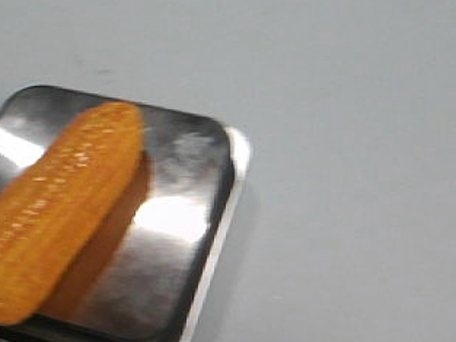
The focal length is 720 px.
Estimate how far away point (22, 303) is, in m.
0.320
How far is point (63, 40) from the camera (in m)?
0.492
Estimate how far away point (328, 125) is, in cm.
43.2
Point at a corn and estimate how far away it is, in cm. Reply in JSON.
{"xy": [10, 255], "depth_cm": 31.3}
